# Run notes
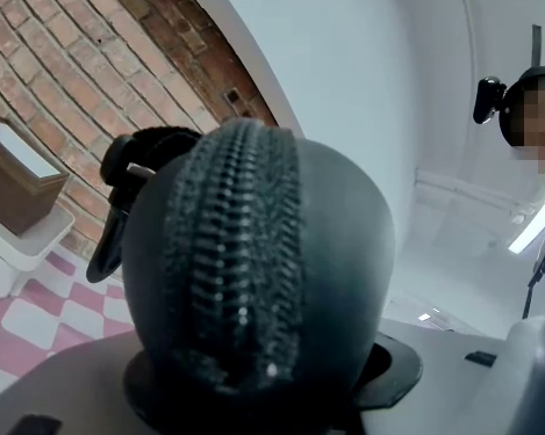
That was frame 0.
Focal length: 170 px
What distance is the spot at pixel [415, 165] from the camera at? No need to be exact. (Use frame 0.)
Approximately 1501 millimeters.
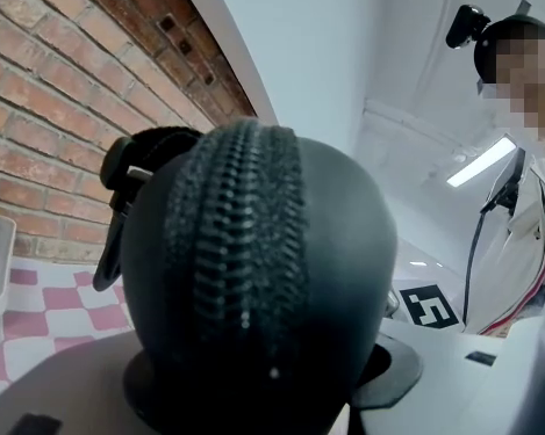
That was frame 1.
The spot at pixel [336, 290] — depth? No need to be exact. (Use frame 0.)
It's 63 millimeters away.
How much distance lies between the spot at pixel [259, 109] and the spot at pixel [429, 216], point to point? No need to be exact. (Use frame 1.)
Close to 3460 millimeters.
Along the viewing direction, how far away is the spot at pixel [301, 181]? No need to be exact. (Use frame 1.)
56 millimeters.
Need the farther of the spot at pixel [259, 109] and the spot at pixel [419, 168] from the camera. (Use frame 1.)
It would be the spot at pixel [419, 168].
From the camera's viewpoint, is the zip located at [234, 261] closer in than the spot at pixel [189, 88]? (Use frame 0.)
yep
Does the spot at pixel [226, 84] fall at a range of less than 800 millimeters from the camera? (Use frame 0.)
yep
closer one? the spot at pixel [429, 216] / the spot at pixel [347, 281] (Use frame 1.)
The spot at pixel [347, 281] is the nearer one.
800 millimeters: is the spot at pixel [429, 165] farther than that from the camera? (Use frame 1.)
yep
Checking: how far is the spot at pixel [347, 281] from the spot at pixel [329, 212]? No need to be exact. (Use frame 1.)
Straight line: 22 millimeters.
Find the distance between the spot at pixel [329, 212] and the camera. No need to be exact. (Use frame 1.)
It's 54 millimeters away.
